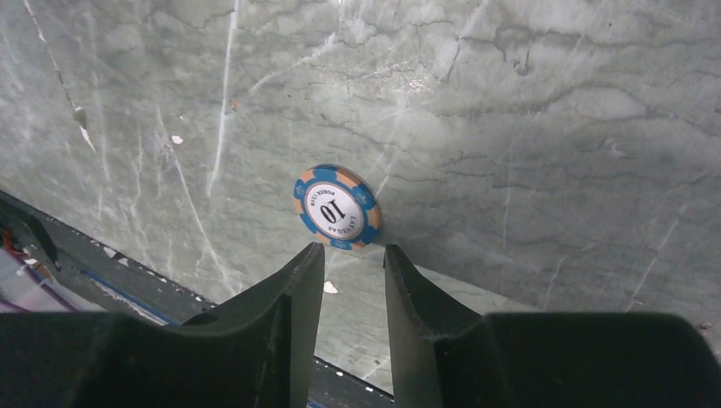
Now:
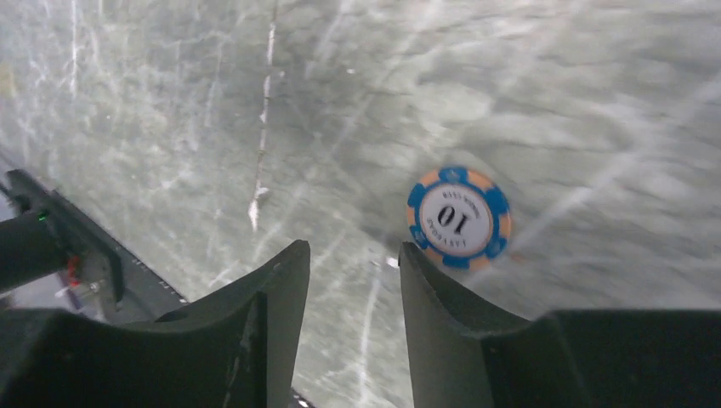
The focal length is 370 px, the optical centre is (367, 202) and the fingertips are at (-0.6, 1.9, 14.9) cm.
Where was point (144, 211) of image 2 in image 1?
[28, 167]
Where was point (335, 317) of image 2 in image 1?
[174, 209]
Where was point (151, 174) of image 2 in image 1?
[13, 128]
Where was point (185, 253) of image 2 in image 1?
[71, 195]
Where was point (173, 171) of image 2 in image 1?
[23, 118]
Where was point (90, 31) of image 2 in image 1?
out of view
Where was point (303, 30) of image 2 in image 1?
out of view
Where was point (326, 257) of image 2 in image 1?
[142, 155]
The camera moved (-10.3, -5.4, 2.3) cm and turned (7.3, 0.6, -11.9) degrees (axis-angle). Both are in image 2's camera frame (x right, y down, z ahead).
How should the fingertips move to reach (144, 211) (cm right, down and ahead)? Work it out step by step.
Match in image 1: (28, 167)
Lens distortion: small
Without the rotation = (28, 167) rotated by (-7.3, -0.6, 11.9) degrees = (36, 145)
Parallax in x = 36 - 144 = -108 px
Pixels from centre = 36 - 367 = -331 px
Depth = (focal length × move right - pixels from centre × move ahead) / parallax = (370 × (-10.3) - (-331) × 2.3) / (-108) = (-3811 - (-761.3)) / (-108) = -3049.7 / (-108) = 28.2 cm
Right of the camera ≈ -17.2 cm
Down from the camera ≈ 0.7 cm
From the fingertips = (right, down, depth) - fingertips = (-17.2, 0.7, 28.2) - (-0.6, 1.9, 14.9) = (-16.6, -1.2, 13.3) cm
Is that point where the fingertips would close? no
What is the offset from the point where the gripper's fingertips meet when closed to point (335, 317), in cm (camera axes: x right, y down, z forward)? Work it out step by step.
Match in image 1: (174, 209)
Lens distortion: small
Without the rotation = (174, 209) rotated by (-7.3, -0.6, 11.9) degrees = (166, 215)
Parallax in x = 166 - 335 = -169 px
Pixels from centre = 166 - 367 = -201 px
Depth = (focal length × move right - pixels from centre × move ahead) / parallax = (370 × (-10.3) - (-201) × 2.3) / (-169) = (-3811 - (-462.3)) / (-169) = -3348.7 / (-169) = 19.8 cm
Right of the camera = (x - centre x) × depth / focal length = (335 - 367) × 19.8 / 370 = -1.7 cm
Down from the camera = (y - centre y) × depth / focal length = (317 - 202) × 19.8 / 370 = 6.2 cm
From the fingertips = (right, down, depth) - fingertips = (-1.7, 6.2, 19.8) - (-0.6, 1.9, 14.9) = (-1.1, 4.3, 4.9) cm
Is that point where the fingertips would close? no
